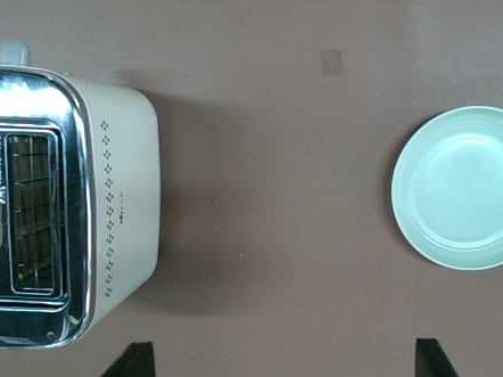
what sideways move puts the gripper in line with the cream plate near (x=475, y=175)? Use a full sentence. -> The lateral shift required before the jaws line up with the cream plate near (x=475, y=175) is 20.5 centimetres right.
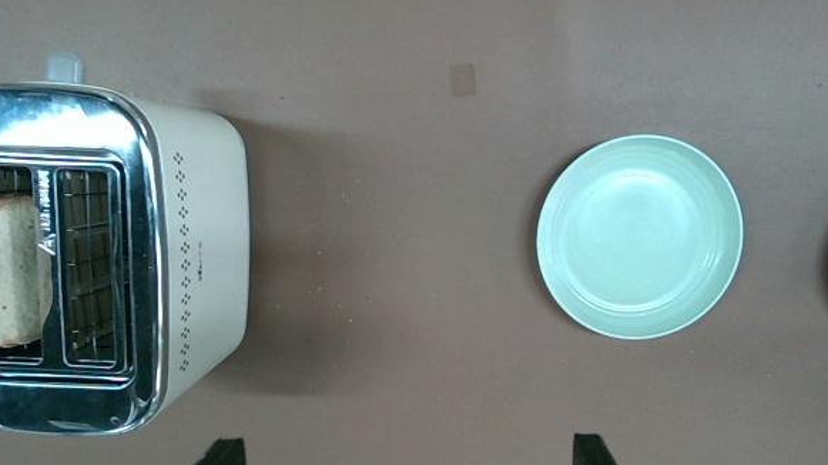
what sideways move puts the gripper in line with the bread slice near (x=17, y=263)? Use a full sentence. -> The lateral shift required before the jaws line up with the bread slice near (x=17, y=263) is 28.8 centimetres left.
